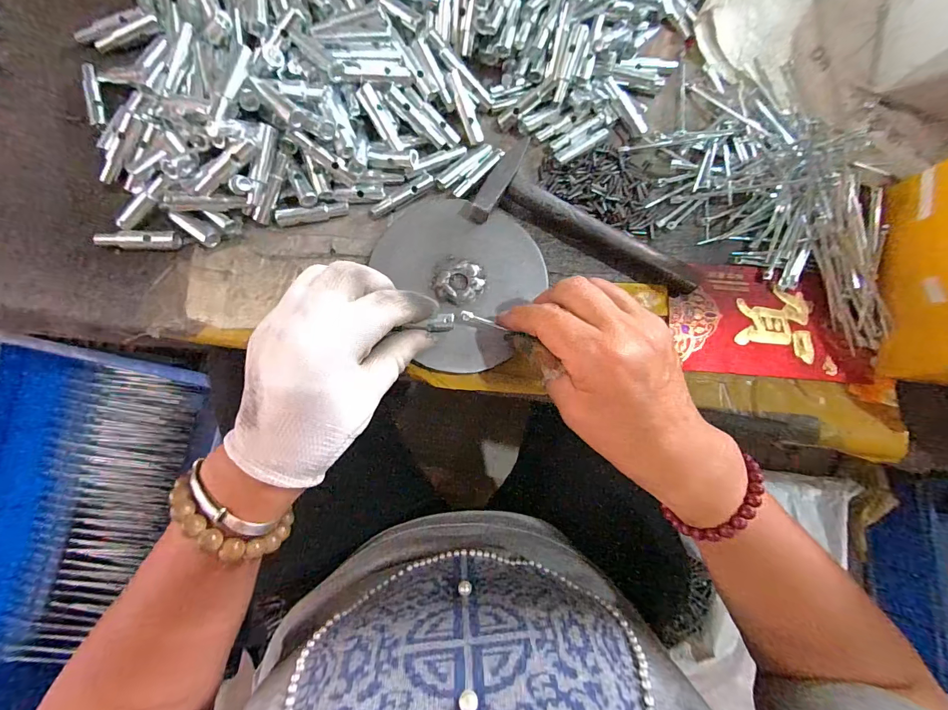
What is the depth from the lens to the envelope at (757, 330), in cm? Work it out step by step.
Edges: (674, 341), (874, 356)
Actual size parallel to the image plane ~ 15.7 cm
Size in the image = sqrt((874 - 674)**2 + (356 - 341)**2) = 201 px
Focal length ~ 400 px
Depth = focal length * actual size / size in the image = 400 * 15.7 / 201 = 31.2 cm
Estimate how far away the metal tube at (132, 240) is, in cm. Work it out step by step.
Edges: (92, 240), (185, 240)
Actual size parallel to the image plane ~ 6.4 cm
Size in the image = 185 - 92 = 93 px
Depth = focal length * actual size / size in the image = 400 * 6.4 / 93 = 27.5 cm
